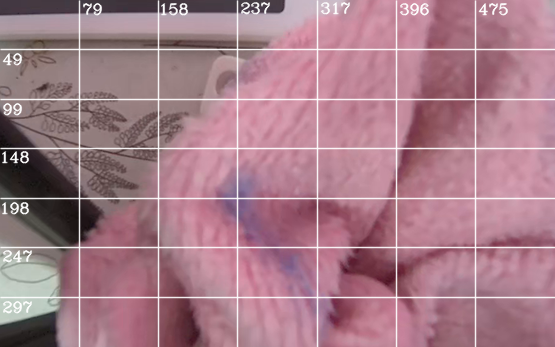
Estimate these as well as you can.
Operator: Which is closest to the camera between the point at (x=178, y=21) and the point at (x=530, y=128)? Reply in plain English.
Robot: Closer: the point at (x=530, y=128)
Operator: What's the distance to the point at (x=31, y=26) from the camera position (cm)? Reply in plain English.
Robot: Somewhere near 14.9 cm.
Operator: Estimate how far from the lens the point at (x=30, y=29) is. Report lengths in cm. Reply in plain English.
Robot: 14.8 cm, roughly.
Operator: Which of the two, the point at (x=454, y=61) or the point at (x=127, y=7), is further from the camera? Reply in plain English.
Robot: The point at (x=127, y=7) is farther.
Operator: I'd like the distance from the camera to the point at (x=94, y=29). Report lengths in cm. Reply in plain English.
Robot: Maybe 14.6 cm.
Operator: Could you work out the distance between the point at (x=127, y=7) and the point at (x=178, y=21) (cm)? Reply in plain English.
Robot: Best guess: 2.2 cm.
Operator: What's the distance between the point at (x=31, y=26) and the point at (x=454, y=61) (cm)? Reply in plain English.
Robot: I'd say 15.2 cm.
